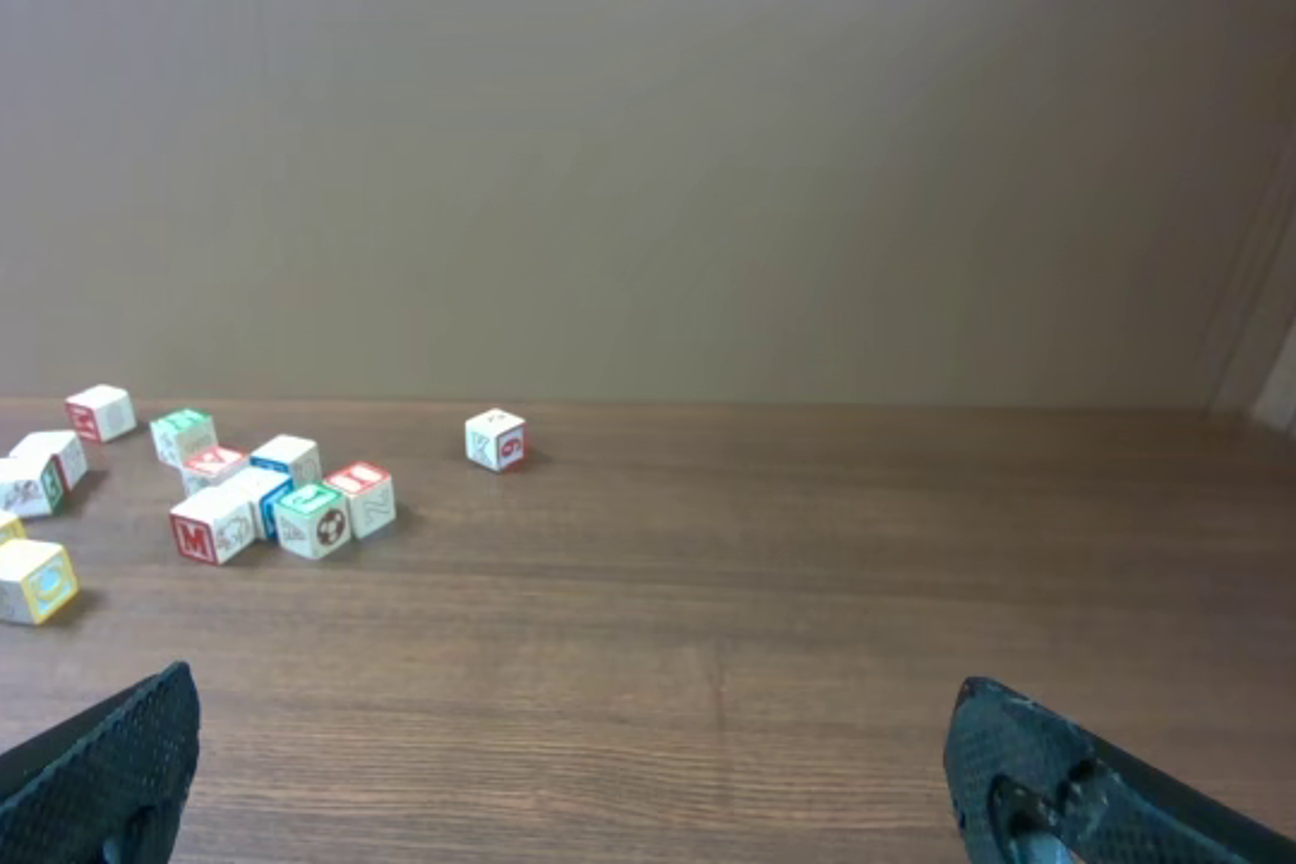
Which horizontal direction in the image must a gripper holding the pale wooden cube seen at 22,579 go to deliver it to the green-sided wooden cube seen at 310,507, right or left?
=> right
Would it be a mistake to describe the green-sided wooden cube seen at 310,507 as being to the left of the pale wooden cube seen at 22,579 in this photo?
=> yes
